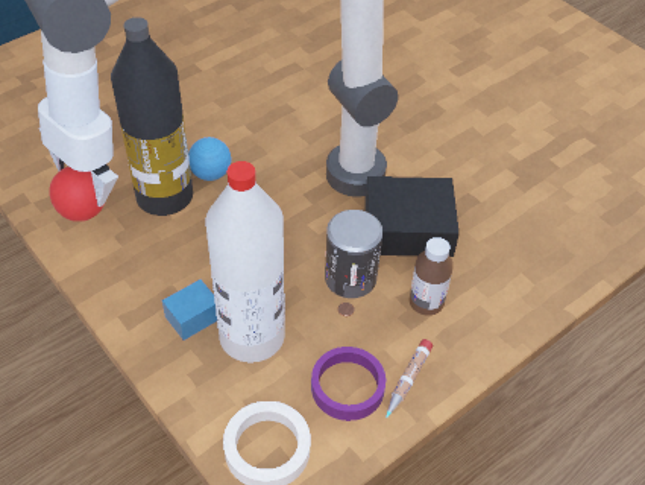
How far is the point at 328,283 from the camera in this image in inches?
46.32

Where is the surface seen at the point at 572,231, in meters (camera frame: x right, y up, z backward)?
(0.374, 0.016, -1.269)

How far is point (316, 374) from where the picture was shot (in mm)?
1071

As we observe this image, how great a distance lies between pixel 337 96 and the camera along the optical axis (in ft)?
3.921

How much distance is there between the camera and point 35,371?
1923mm

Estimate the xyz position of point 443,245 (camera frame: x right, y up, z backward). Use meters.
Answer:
(0.156, -0.004, -1.089)

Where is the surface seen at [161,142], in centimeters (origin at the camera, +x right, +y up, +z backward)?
(-22.1, 13.7, -115.6)

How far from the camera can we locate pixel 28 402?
1873mm

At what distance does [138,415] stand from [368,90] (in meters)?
1.035

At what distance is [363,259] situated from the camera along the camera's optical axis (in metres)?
1.109

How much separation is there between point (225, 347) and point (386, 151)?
450 millimetres

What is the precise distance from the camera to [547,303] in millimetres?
1183

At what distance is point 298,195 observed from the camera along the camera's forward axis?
1.301m

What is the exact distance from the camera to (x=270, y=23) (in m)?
1.579
